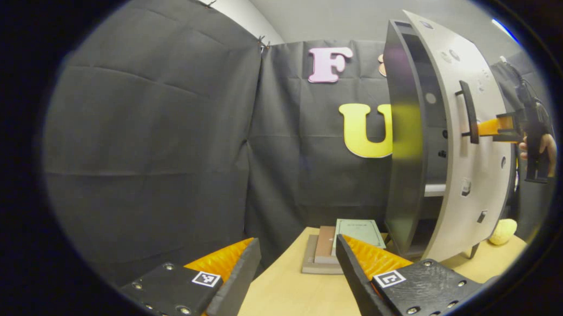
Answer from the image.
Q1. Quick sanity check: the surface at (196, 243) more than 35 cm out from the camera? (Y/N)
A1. Y.

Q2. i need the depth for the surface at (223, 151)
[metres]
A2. 0.882

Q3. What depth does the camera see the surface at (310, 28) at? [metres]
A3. 2.051

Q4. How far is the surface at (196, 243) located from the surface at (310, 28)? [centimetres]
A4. 330.5

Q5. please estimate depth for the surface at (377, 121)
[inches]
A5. 33.0

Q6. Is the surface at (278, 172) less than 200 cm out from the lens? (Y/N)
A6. Y.

